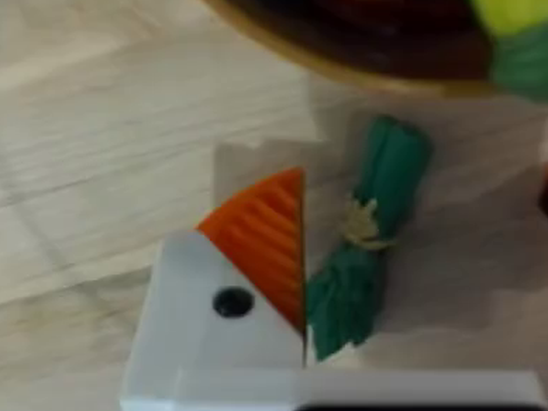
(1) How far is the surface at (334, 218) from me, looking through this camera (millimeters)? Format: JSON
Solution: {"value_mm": 192}
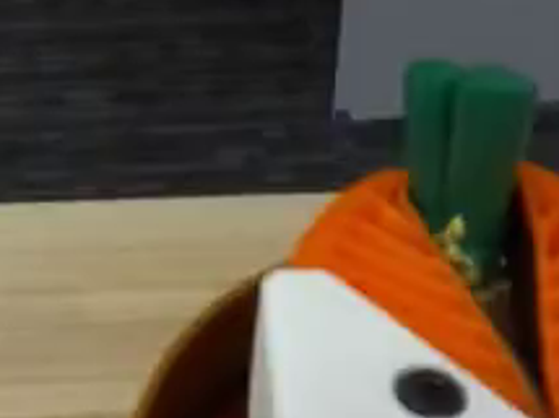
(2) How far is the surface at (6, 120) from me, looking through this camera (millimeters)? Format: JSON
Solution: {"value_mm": 1355}
